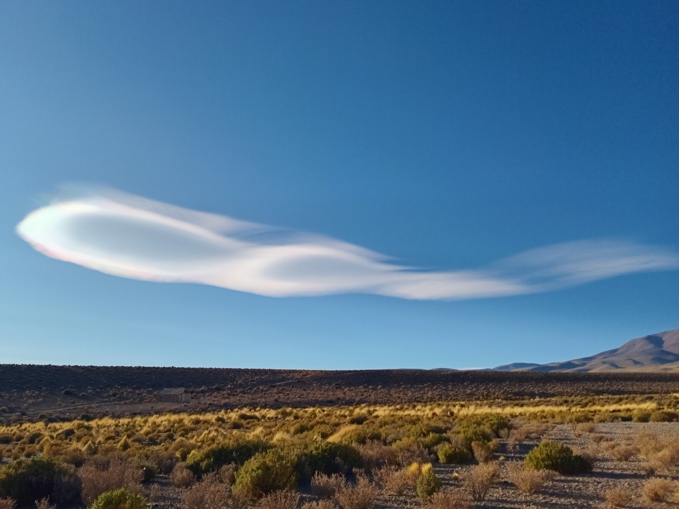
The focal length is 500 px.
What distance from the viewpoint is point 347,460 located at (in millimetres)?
13880

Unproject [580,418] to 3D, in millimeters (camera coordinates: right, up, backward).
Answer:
(13190, -9037, -27665)

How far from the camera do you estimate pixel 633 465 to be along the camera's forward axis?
1310 cm

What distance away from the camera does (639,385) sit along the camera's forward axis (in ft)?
260

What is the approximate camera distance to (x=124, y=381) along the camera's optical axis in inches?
2983

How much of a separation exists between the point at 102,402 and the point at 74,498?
52.6 m

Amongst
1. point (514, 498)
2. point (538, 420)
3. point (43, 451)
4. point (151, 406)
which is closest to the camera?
point (514, 498)

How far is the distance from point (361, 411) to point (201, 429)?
1474 centimetres

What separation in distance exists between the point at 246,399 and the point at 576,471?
5269 cm

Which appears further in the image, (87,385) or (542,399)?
(87,385)

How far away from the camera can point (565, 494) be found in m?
10.2

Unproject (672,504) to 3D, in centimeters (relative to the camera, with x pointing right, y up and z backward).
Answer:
(588, -443, -896)

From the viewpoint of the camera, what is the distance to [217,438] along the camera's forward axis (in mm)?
20951

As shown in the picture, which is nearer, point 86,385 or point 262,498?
point 262,498

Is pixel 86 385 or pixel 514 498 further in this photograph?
pixel 86 385

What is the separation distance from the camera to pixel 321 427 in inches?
1002

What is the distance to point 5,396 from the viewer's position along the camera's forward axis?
5651 cm

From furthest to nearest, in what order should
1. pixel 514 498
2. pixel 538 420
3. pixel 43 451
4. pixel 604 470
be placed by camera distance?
pixel 538 420
pixel 43 451
pixel 604 470
pixel 514 498

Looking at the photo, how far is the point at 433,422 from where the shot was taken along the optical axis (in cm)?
2709

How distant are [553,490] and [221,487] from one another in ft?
22.3

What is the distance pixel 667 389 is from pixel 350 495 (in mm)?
80547

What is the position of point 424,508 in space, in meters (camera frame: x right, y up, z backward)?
(1.54, -4.63, -9.16)

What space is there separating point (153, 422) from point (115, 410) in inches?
742
